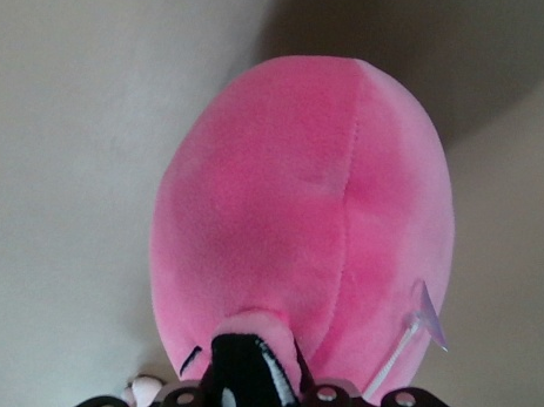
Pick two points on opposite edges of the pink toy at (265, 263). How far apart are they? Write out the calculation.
Real size ≈ 11.8 cm
Endpoints: (152, 266), (450, 260)
Size in pixels = sqrt((450 - 152)^2 + (266 - 260)^2) = 298 px
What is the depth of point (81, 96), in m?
0.311
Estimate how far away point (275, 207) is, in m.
0.143
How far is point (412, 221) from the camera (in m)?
0.162
